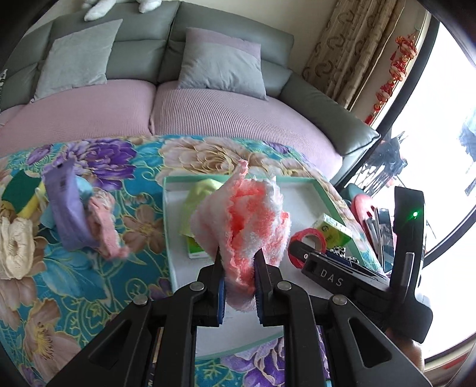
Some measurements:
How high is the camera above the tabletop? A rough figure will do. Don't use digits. Two hundred eleven millimetres
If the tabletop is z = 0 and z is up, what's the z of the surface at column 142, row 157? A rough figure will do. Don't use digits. Zero millimetres
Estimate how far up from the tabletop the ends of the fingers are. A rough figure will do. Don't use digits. Ninety-four millimetres
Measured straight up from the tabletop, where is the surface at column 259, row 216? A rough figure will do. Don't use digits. One hundred forty-six millimetres
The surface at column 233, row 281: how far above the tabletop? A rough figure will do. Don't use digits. One hundred twenty-six millimetres
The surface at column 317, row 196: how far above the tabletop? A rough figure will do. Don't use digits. Nineteen millimetres
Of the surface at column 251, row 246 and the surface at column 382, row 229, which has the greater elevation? The surface at column 251, row 246
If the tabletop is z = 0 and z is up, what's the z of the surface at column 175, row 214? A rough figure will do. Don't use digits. Zero millimetres
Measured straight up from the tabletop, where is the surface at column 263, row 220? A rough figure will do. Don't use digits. One hundred forty-six millimetres
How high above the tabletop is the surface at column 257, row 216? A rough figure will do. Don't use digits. One hundred forty-six millimetres
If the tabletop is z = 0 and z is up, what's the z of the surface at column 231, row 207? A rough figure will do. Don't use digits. One hundred forty millimetres
